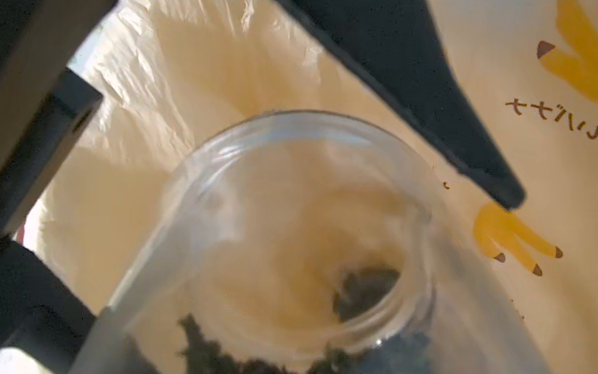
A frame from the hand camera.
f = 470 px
[INFO] the spot at (15, 294) z distance from camera: 0.109 m
[INFO] the spot at (506, 249) observed depth: 0.310 m
[INFO] the spot at (516, 276) depth estimate: 0.316 m
[INFO] camera-nearest of the spot at (74, 225) and the spot at (189, 52): the spot at (74, 225)
[INFO] the spot at (186, 10) distance from viewpoint: 0.195 m
[INFO] line length the spot at (516, 276) to the spot at (186, 10): 0.257 m
